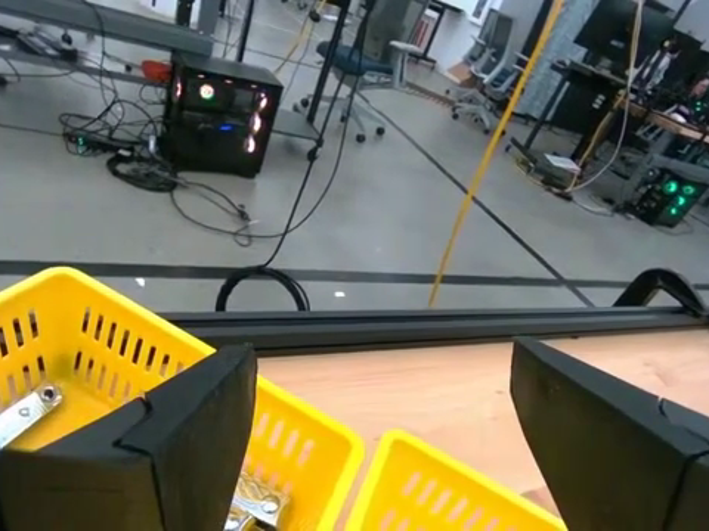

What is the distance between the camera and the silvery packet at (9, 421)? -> ~0.190 m.
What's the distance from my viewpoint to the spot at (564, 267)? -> ~2.819 m.
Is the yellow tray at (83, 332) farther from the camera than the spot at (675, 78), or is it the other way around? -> The spot at (675, 78).
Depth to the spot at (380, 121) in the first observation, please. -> ~3.968 m.
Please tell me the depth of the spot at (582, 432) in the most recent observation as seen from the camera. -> ~0.081 m.
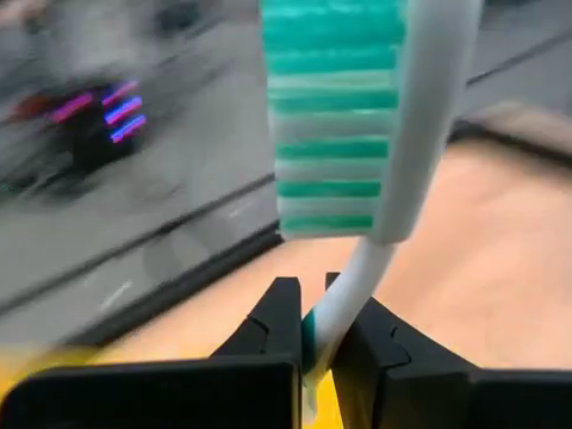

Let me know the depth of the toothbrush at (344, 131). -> ~0.058 m.
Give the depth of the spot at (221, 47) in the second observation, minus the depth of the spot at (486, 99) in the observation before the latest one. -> -0.995 m.
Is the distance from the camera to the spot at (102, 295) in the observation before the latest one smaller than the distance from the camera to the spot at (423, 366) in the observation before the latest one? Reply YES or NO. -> YES.
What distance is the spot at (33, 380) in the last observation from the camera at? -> ~0.035 m.
